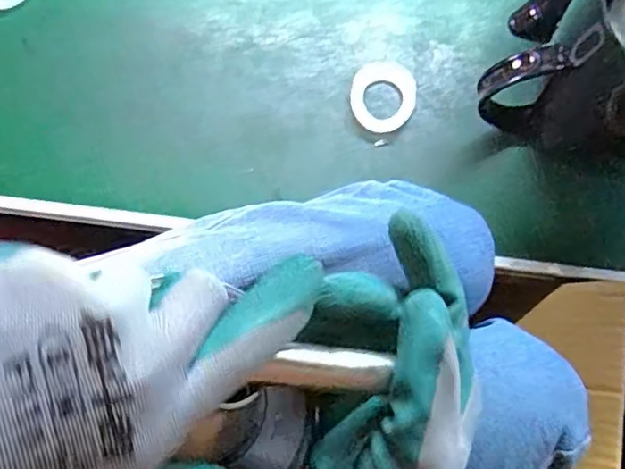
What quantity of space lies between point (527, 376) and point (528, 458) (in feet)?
0.146

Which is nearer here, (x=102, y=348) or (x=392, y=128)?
(x=102, y=348)

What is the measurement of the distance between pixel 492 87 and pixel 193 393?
34.0 centimetres

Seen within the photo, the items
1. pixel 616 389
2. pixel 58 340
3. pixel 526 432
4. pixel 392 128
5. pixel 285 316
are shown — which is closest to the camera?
pixel 58 340

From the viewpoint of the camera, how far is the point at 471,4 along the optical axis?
565 mm

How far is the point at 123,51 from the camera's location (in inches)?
22.04

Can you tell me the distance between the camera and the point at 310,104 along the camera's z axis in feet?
1.758

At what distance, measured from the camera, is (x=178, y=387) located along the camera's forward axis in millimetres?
193

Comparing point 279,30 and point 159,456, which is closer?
point 159,456

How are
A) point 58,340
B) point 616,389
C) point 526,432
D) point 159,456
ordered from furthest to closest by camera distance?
point 616,389 > point 526,432 > point 159,456 > point 58,340

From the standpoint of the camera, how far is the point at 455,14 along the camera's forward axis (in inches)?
22.05

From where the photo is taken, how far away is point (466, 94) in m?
0.545

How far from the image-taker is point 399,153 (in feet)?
1.736

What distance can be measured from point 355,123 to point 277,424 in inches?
12.60

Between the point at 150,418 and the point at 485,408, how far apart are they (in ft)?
0.681

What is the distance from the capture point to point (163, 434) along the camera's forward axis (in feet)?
0.635

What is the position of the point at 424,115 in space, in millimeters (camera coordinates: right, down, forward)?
(98, -103, 537)

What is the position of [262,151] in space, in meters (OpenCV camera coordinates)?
(-0.043, -0.071, 0.522)

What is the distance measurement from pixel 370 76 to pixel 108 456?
434 millimetres

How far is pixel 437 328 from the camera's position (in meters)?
0.247

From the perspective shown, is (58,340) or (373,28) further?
(373,28)

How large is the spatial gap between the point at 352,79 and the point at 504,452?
34.0cm

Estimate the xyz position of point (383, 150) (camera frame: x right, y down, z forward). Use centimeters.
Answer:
(6.1, -7.2, 52.9)
